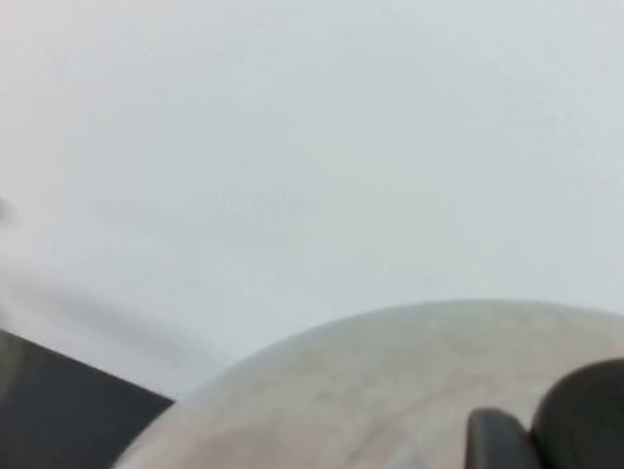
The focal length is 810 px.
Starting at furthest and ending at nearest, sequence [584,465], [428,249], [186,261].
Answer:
[186,261] → [428,249] → [584,465]

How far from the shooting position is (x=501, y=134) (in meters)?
0.381

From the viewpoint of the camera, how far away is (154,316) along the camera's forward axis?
1.807 ft

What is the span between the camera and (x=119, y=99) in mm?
493

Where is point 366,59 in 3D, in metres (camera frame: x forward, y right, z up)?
(0.402, 0.027, 0.086)

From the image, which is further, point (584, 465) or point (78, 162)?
point (78, 162)

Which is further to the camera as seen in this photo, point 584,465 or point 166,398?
point 166,398

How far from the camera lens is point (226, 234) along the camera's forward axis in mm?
493

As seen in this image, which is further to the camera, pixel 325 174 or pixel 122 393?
pixel 122 393

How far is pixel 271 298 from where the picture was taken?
49.3 centimetres

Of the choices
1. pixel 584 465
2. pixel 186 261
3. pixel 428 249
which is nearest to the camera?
pixel 584 465

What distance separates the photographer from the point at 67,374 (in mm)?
575

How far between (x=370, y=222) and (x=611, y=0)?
0.162 m

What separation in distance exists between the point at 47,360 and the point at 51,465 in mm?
126

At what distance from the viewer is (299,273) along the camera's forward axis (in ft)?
1.558

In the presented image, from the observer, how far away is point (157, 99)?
479 millimetres

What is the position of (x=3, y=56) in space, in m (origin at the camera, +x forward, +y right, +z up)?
(0.524, -0.195, 0.112)

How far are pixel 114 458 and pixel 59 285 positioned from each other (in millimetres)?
152

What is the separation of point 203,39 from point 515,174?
18.4cm

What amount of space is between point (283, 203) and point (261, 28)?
0.318ft

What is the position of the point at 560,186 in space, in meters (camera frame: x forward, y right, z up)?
(0.375, 0.115, 0.022)

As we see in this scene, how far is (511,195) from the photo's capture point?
38.9 centimetres

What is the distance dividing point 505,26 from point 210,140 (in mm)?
186
